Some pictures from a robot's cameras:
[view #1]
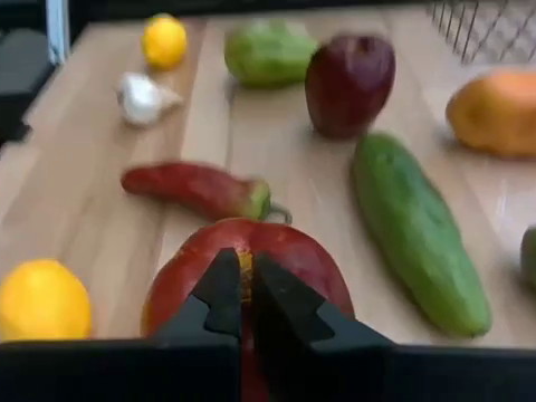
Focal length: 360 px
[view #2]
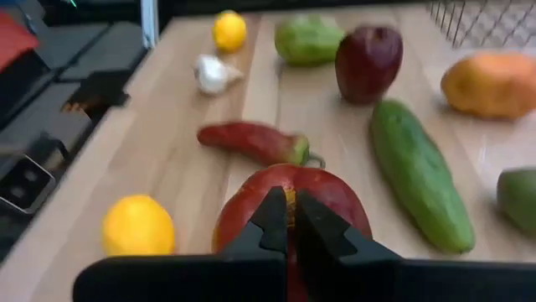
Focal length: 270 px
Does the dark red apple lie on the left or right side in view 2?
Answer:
right
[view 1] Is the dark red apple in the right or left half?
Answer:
right
